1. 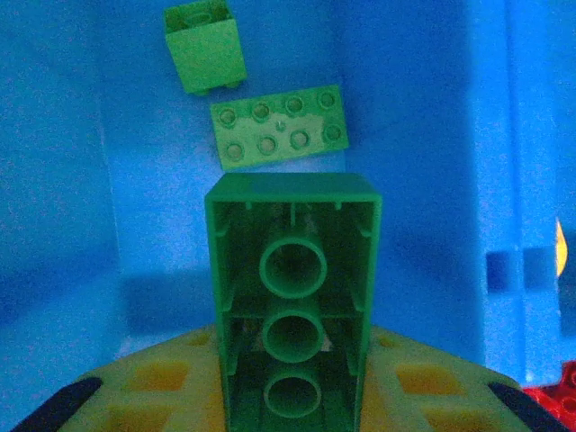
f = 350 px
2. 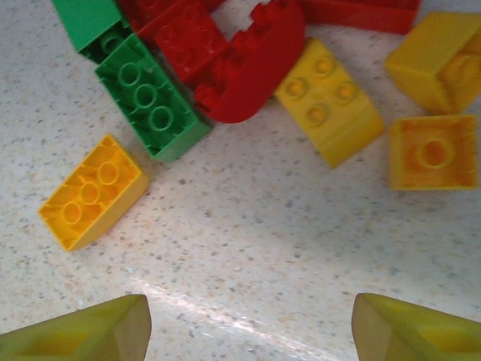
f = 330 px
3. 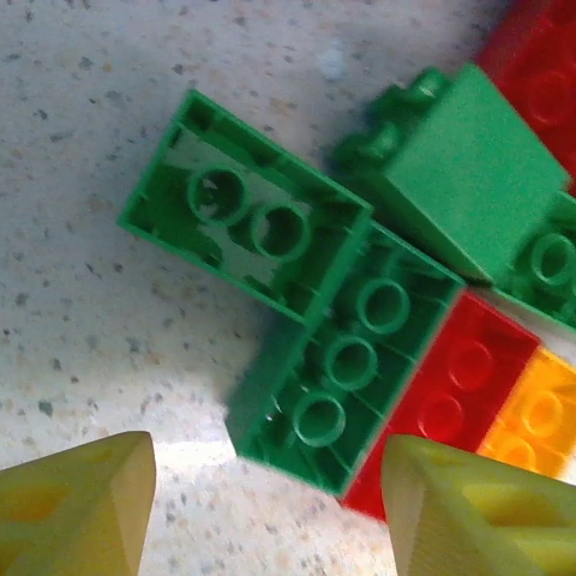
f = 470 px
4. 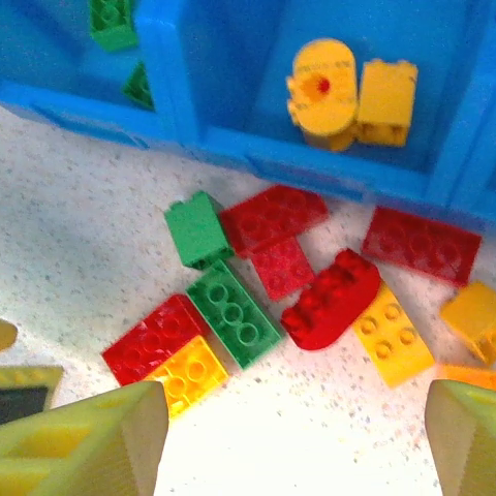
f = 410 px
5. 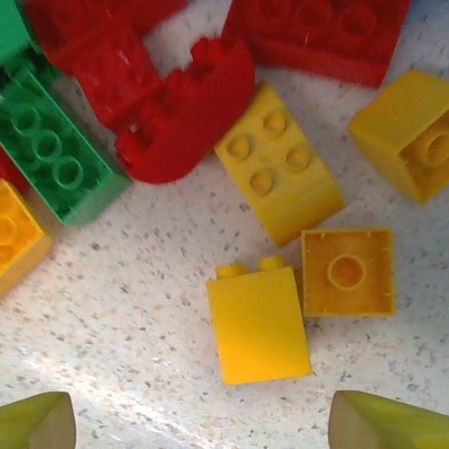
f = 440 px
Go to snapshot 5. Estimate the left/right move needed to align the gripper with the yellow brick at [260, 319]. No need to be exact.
Right 2 centimetres
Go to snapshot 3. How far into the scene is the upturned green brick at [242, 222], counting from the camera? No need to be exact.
11 centimetres
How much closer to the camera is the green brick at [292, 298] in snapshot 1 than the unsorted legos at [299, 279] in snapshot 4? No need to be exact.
18 centimetres
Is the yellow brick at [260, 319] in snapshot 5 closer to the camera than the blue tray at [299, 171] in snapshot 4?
Yes
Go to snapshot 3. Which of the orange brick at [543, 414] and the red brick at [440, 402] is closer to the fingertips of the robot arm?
The red brick
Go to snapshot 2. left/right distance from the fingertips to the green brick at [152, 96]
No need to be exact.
Left 5 centimetres
